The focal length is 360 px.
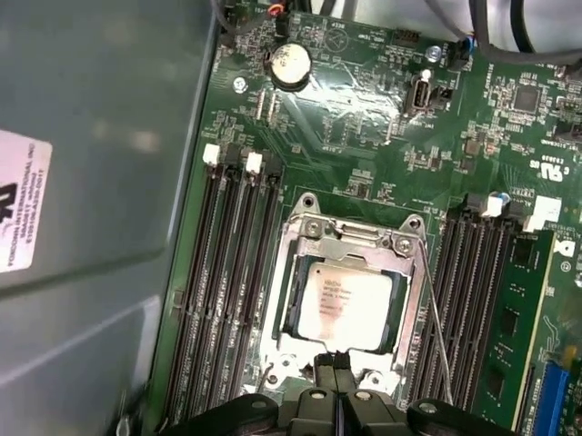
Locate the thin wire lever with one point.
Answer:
(435, 308)

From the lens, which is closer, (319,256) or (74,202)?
(74,202)

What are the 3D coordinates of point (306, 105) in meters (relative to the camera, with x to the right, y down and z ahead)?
(0.009, -0.061, 0.185)

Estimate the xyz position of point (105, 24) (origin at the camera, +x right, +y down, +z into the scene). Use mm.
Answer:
(-49, -54, 96)

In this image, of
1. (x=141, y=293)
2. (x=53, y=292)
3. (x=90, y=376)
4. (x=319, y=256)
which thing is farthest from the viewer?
(x=319, y=256)

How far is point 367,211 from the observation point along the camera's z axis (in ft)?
0.607

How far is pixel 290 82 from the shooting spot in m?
0.179

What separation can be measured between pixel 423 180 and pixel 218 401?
0.156m

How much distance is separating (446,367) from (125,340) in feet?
0.509

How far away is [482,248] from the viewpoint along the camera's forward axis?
180mm

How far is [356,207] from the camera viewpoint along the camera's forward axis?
0.185 m

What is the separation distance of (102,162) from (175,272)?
90 mm

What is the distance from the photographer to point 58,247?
3.72 inches

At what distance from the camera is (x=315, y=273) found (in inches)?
7.01

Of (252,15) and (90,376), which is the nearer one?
(90,376)

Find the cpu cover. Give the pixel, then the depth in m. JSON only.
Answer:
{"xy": [355, 240], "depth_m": 0.179}

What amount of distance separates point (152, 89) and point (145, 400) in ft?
0.507

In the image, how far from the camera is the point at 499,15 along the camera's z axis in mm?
195

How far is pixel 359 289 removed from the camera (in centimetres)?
17.8
